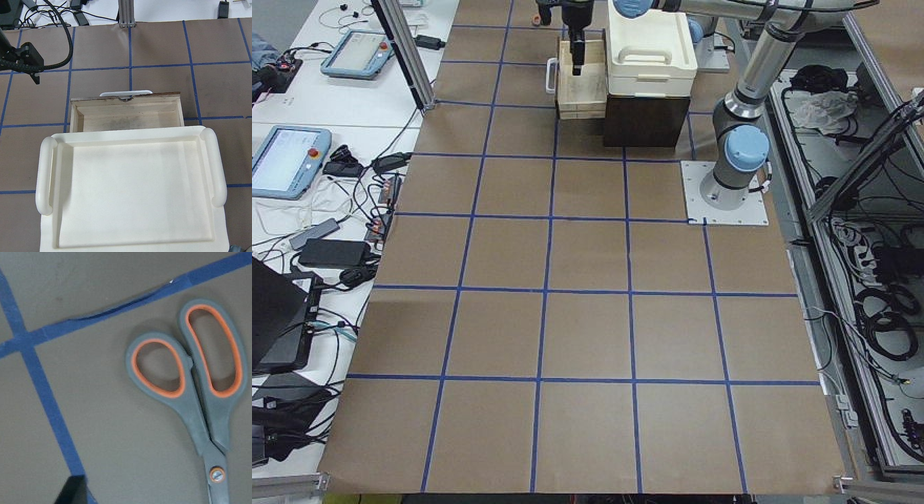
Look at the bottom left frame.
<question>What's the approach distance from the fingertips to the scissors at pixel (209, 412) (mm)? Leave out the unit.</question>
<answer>53</answer>
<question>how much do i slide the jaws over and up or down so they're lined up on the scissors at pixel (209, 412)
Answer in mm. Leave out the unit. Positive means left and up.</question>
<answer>[-24, 22]</answer>
